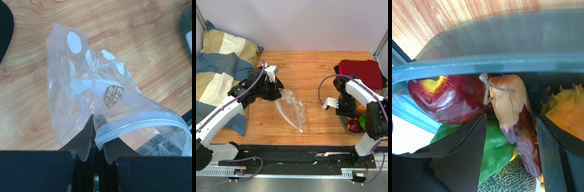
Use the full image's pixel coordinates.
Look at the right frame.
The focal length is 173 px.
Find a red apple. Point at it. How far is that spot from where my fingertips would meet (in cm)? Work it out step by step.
Where the fingertips would meet: at (510, 115), depth: about 14.9 cm
Red apple: at (444, 97), depth: about 13.7 cm
Forward = object depth - fingertip depth = 13.7 - 14.9 = -1.2 cm
Right of the fingertips: about -5.2 cm
Down from the fingertips: about -1.5 cm
Distance = sqrt(forward^2 + right^2 + down^2) = sqrt((-1.2)^2 + (-5.2)^2 + (-1.5)^2) = 5.5 cm
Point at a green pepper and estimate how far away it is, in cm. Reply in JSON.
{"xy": [499, 148], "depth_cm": 16.9}
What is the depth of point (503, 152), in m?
0.170
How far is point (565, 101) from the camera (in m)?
0.164
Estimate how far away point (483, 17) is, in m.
0.149
